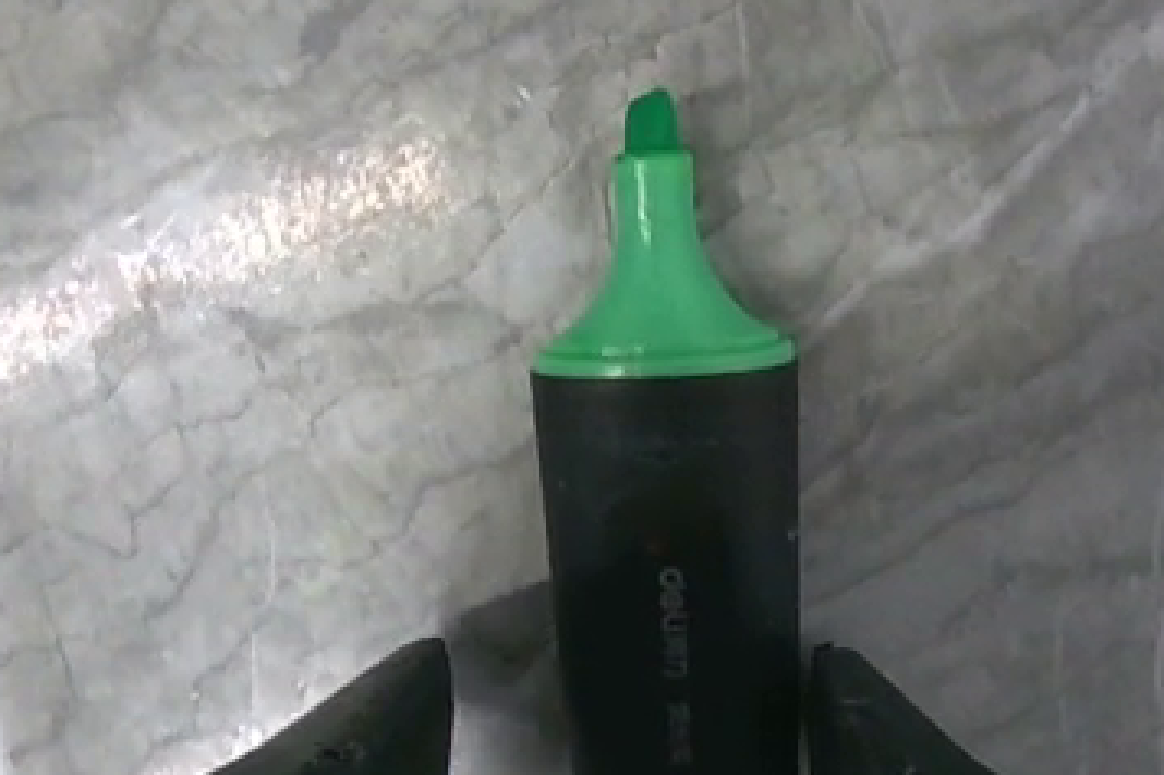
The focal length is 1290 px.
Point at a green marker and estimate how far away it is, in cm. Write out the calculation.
Position in the image: (668, 384)
Endpoints: (546, 538), (794, 535)
Apparent size = √((794 - 546)² + (538 - 535)²) = 248 px
True size ≈ 2.6 cm
Distance = focal length · true size / apparent size = 1290 · 2.6 / 248 = 13.5 cm
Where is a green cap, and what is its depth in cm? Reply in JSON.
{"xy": [662, 318], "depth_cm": 12.7}
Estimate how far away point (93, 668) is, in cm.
15.9
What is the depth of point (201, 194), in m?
0.142
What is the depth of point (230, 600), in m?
0.155
